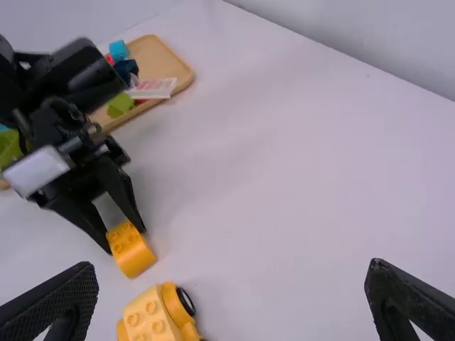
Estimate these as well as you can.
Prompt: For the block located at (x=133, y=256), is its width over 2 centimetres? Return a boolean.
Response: True

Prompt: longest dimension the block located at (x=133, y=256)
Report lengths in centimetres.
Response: 5.4 centimetres

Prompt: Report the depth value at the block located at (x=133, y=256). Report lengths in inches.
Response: 10.7 inches

